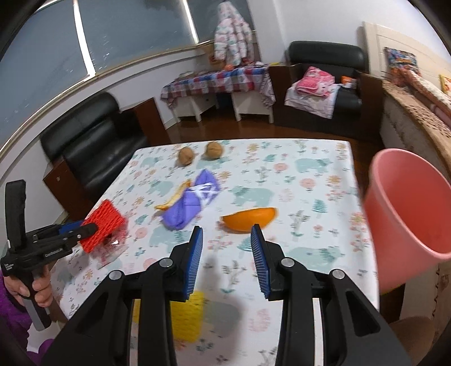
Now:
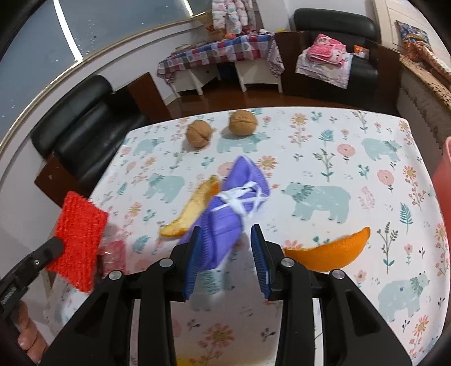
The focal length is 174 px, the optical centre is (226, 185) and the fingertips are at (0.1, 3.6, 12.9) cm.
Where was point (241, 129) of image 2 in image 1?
[212, 154]
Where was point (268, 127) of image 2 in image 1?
[231, 153]
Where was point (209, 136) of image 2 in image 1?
[193, 158]
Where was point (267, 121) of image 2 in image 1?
[231, 149]
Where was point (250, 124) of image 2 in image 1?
[217, 151]
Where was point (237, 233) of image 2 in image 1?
[197, 209]
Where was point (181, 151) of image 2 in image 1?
[174, 166]
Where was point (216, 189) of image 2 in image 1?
[189, 185]
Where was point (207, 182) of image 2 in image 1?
[186, 183]
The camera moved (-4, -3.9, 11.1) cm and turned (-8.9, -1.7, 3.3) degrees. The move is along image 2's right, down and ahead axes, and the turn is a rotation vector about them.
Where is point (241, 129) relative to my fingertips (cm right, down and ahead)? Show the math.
Match in image 1: (212, 154)
Lens distortion: small
With the camera's turn undone = (212, 154) rotated by (8.9, 1.7, -3.3) degrees = (214, 126)
Parallax in x = 214 - 241 = -27 px
Pixels from centre = 214 - 226 = -12 px
Depth = (focal length · move right - pixels from centre · move ahead) / parallax = (174 · (-4) - (-12) · 11.1) / (-27) = (-696 - (-133.2)) / (-27) = -562.8 / (-27) = 20.8 cm
Right of the camera ≈ 1.9 cm
Down from the camera ≈ -6.9 cm
From the fingertips = (right, down, depth) - fingertips = (1.9, -6.9, 20.8) - (0.1, 3.6, 12.9) = (1.8, -10.5, 7.9) cm
Would closing now pinch that exact spot? no
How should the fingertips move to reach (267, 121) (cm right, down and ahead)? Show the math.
Match in image 1: (231, 149)
Lens distortion: too large to triangulate
Depth ≈ 21.8 cm
Right of the camera ≈ 5.5 cm
Down from the camera ≈ -8.6 cm
From the fingertips = (right, down, depth) - fingertips = (5.5, -8.6, 21.8) - (0.1, 3.6, 12.9) = (5.4, -12.2, 8.9) cm
Would closing now pinch that exact spot? no
